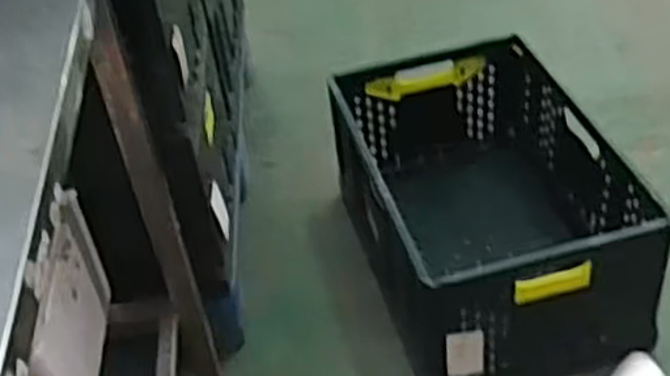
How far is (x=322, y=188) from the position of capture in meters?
1.874

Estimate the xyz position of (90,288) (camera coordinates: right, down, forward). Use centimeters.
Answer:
(-35.8, 14.8, 129.3)

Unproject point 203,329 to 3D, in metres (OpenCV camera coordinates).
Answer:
(-0.211, 0.227, 1.415)

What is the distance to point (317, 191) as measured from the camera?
1.871 metres

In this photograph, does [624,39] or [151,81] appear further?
[624,39]

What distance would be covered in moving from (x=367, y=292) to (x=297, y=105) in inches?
24.89

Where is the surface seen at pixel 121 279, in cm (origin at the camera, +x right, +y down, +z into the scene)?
(-33.3, 14.2, 137.1)

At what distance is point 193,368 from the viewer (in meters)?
1.428

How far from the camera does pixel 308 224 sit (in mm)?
1813

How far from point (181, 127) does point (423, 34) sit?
1.243 meters

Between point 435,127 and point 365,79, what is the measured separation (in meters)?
0.205

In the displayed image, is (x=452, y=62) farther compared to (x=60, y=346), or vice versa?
(x=452, y=62)

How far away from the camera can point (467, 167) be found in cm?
188.6

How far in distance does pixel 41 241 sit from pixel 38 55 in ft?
0.757

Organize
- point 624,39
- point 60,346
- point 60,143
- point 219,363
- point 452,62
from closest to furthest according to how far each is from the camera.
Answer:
1. point 60,143
2. point 60,346
3. point 219,363
4. point 452,62
5. point 624,39

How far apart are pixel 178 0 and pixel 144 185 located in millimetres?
301

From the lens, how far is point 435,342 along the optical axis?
1344 mm

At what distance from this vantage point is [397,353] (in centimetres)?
151.2

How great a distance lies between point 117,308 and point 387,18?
4.437 feet

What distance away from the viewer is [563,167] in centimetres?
167.3

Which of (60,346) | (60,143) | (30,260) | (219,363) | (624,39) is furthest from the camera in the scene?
(624,39)

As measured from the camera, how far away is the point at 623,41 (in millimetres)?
2197

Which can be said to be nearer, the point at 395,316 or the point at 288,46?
the point at 395,316
